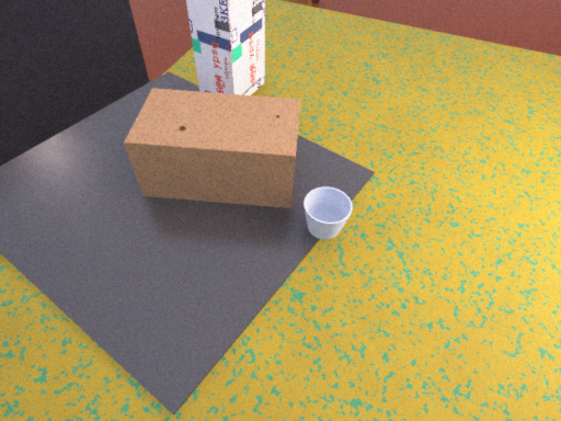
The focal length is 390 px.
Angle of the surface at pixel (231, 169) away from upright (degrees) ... 0
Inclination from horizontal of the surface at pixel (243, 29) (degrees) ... 90
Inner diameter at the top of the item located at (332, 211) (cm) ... 5
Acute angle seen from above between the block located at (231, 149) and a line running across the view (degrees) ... 5
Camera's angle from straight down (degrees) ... 40
